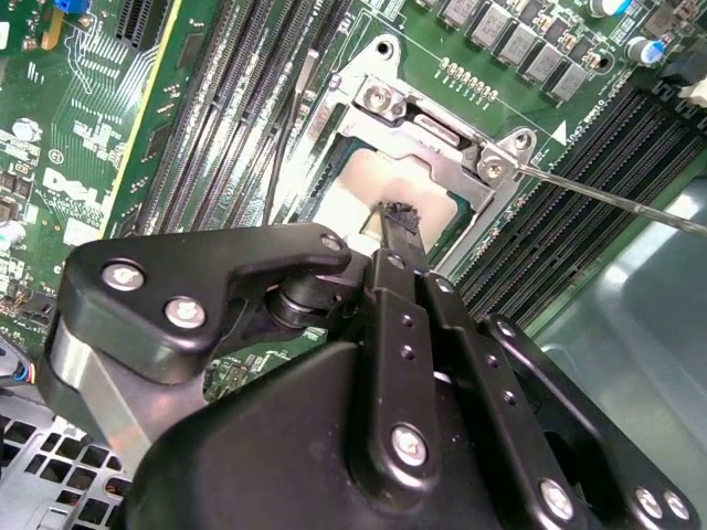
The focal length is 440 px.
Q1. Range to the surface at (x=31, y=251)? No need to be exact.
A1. about 0.17 metres

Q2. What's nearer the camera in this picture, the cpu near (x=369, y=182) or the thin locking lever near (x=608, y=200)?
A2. the thin locking lever

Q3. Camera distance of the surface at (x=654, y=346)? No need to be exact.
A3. about 0.15 metres

